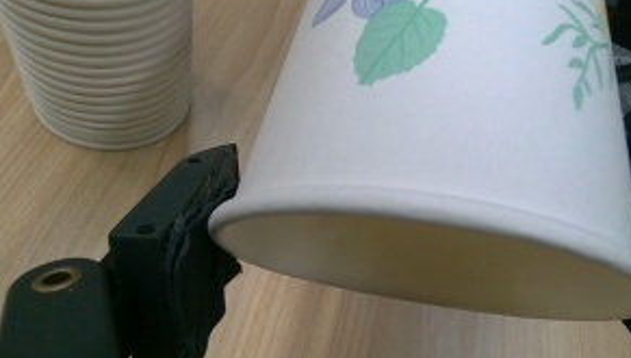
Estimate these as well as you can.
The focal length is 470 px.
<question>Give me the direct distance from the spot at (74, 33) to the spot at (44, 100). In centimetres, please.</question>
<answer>5.1 cm.</answer>
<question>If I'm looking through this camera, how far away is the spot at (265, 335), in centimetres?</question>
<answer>19.4 cm.</answer>
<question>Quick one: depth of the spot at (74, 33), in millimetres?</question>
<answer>175 mm.</answer>
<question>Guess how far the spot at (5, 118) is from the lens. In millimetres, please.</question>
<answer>227 mm.</answer>
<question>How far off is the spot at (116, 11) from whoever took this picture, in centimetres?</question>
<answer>17.1 cm.</answer>
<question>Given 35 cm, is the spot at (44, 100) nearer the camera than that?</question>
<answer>Yes.</answer>
